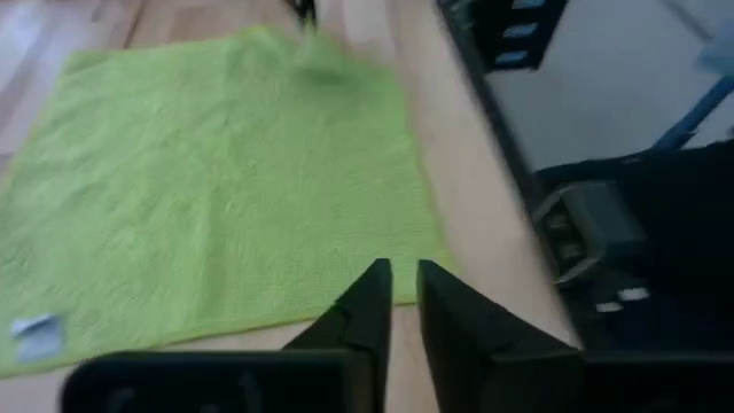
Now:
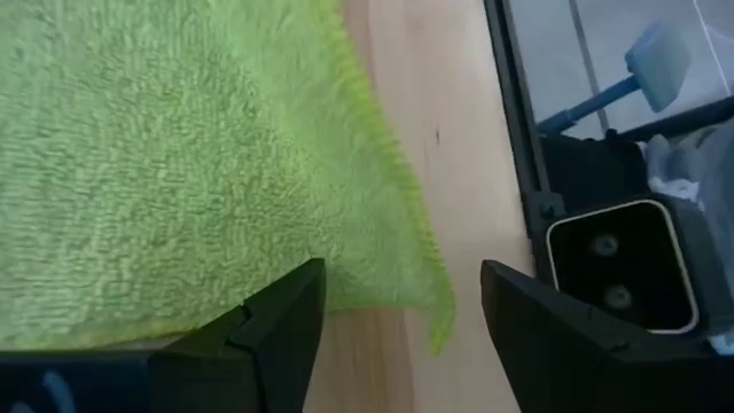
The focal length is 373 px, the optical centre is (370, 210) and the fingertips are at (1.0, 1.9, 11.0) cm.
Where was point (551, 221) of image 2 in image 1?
[537, 220]
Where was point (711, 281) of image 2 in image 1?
[611, 225]
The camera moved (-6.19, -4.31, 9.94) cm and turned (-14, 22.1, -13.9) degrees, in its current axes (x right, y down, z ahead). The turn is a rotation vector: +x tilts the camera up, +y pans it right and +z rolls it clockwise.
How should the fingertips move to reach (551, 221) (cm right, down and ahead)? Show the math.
Match in image 1: (537, 220)
Lens distortion: small
With the camera's turn undone = (537, 220) rotated by (14, -22.1, 13.9) degrees = (389, 151)
Shift in x = 389 - 551 = -162 px
Pixels from centre = 389 - 370 = 19 px
Depth = (focal length * move right - pixels from centre * move ahead) / shift = (373 * (-6.19) - 19 * 9.94) / (-162) = (-2308.87 - 188.86) / (-162) = -2497.73 / (-162) = 15.4 cm
Right of the camera = (x - centre x) * depth / focal length = (551 - 370) * 15.4 / 373 = 7.5 cm
Down from the camera = (y - centre y) * depth / focal length = (221 - 210) * 15.4 / 373 = 0.5 cm
Offset = (right, down, depth) - fingertips = (7.5, 0.5, 15.4) - (1.0, 1.9, 11.0) = (6.5, -1.4, 4.4) cm
Would closing now pinch that exact spot? no
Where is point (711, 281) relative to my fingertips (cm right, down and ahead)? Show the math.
Match in image 1: (611, 225)
Lens distortion: small
With the camera's turn undone = (611, 225) rotated by (14, -22.1, 13.9) degrees = (444, 171)
Shift in x = 444 - 711 = -267 px
Pixels from centre = 444 - 370 = 74 px
Depth = (focal length * move right - pixels from centre * move ahead) / shift = (373 * (-6.19) - 74 * 9.94) / (-267) = (-2308.87 - 735.56) / (-267) = -3044.43 / (-267) = 11.4 cm
Right of the camera: about 10.6 cm
Down from the camera: about 2.2 cm
Offset = (right, down, depth) - fingertips = (10.6, 2.2, 11.4) - (1.0, 1.9, 11.0) = (9.6, 0.3, 0.4) cm
Would closing now pinch that exact spot? no
